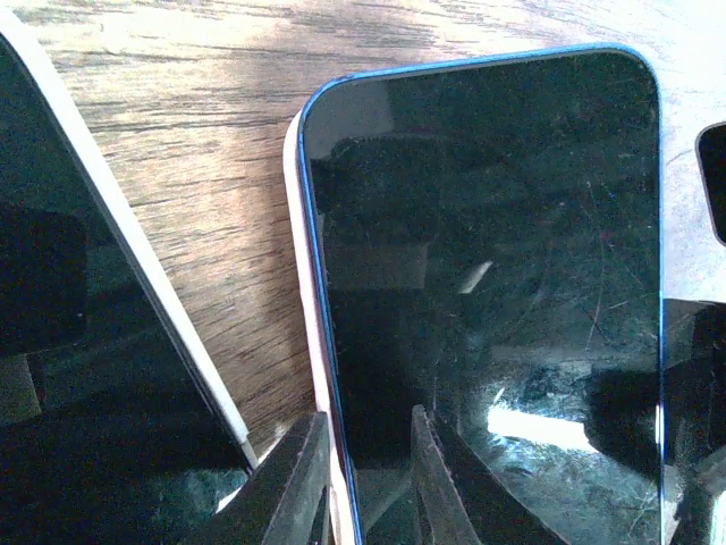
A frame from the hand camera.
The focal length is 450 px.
Input: At what distance from the camera does the spot at pixel column 70, row 385 appear?
Output: 6.5 centimeters from the camera.
Input: Depth reading at the spot at pixel column 135, row 454?
Output: Maybe 7.1 centimeters.
Input: Can you tell if the spot at pixel column 546, row 458 is closer to the camera than the spot at pixel column 72, row 241?
Output: no
Input: Estimate depth: the spot at pixel column 311, row 38.
Output: 10.6 centimeters or so.
Input: If you measured straight from the spot at pixel column 163, row 286 to the spot at pixel column 72, row 241 with a ruler, what would you get?
Output: Somewhere around 1.5 centimeters.
Input: For this image, determine the depth of the spot at pixel column 144, row 91.
Output: 8.2 centimeters, roughly.
Input: What is the distance between the camera and the spot at pixel column 163, row 286?
Output: It's about 7.3 centimeters away.
